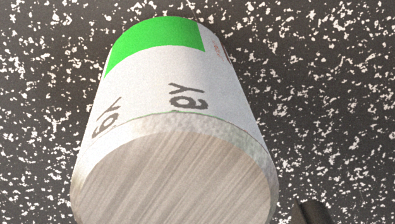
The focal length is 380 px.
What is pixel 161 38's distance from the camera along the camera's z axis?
174mm

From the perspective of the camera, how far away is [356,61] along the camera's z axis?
234 mm

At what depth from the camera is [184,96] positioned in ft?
0.42

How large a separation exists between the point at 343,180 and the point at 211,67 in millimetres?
173

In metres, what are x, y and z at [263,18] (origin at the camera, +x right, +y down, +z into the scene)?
(0.037, -0.052, 0.214)

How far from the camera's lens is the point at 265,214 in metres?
0.14

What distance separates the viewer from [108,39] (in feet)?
0.69

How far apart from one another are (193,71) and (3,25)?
0.12 m

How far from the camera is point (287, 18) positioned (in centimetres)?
21.6

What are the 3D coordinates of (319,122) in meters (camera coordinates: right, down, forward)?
(0.079, 0.007, 0.254)

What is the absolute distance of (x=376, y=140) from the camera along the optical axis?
0.27m

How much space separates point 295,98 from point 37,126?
16.5cm

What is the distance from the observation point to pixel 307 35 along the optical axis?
0.729 feet

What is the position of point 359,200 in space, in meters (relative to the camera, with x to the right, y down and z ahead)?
(0.120, 0.065, 0.294)

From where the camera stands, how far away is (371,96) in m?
0.25
